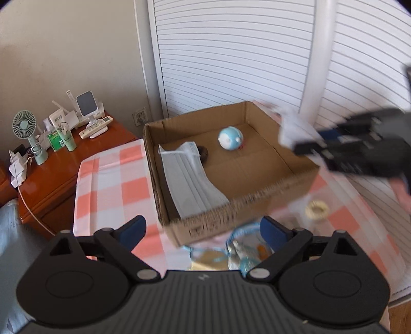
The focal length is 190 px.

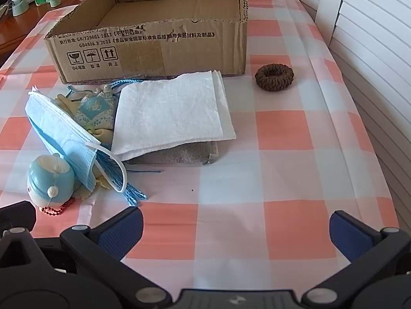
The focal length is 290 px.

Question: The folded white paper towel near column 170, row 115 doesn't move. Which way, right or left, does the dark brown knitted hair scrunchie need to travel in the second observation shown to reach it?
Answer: Left.

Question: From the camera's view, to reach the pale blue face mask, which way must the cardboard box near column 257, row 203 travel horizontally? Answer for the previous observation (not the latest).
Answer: Left.

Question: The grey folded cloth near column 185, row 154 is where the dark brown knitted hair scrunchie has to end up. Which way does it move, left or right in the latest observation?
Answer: Left.

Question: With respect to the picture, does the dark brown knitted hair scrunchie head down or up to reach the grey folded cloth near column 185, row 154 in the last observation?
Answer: Down.

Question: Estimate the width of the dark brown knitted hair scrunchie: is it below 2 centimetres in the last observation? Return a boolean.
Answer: False

